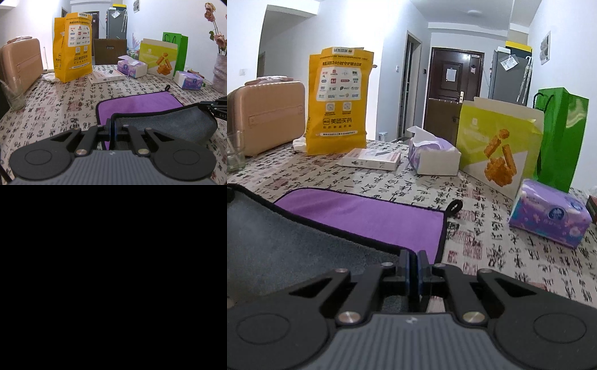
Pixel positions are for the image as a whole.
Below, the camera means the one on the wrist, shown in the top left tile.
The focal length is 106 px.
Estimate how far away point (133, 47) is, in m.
2.30
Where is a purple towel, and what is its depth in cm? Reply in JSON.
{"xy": [139, 102], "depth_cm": 32.8}
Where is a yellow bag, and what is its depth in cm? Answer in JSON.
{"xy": [72, 46], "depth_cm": 38.3}
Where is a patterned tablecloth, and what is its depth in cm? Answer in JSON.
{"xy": [56, 108], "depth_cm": 29.6}
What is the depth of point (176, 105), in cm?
31.6
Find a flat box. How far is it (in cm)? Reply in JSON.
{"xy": [106, 75], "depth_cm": 46.4}
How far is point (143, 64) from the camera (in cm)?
51.2
